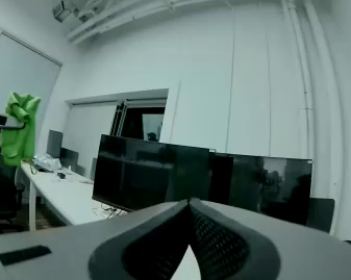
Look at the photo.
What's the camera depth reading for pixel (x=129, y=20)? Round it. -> 165 cm.
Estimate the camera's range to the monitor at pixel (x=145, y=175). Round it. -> 72 cm.
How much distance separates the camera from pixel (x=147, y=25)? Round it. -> 177 cm.
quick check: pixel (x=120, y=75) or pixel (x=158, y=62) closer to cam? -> Pixel (x=158, y=62).
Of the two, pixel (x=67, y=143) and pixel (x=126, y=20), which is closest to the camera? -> Pixel (x=126, y=20).
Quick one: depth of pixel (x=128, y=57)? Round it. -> 178 cm.
